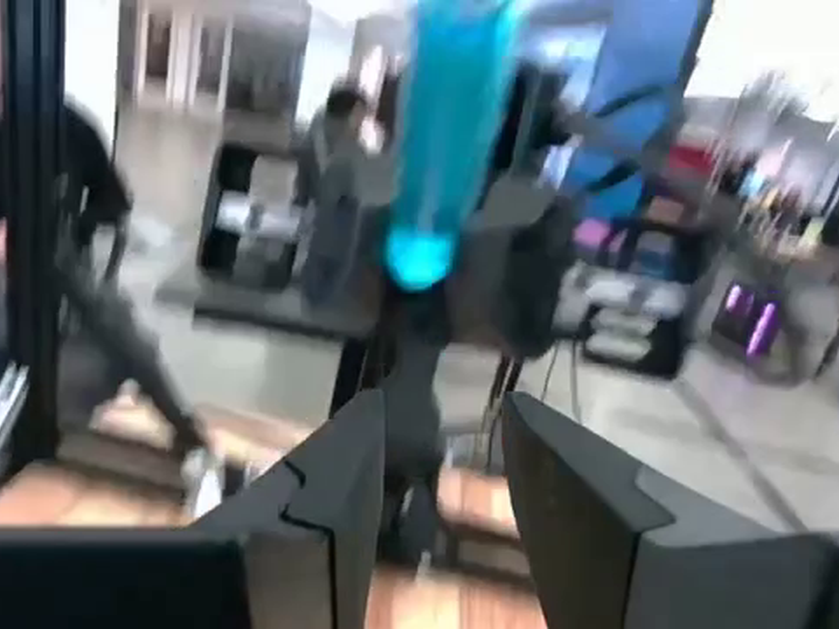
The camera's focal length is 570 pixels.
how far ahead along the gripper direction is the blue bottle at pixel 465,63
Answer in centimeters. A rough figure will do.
It's 2 centimeters.

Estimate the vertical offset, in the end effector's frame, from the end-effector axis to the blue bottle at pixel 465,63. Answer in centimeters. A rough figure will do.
It's 6 centimeters up in the gripper's frame.

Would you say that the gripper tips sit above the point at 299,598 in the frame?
Yes.

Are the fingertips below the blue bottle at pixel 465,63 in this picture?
Yes.

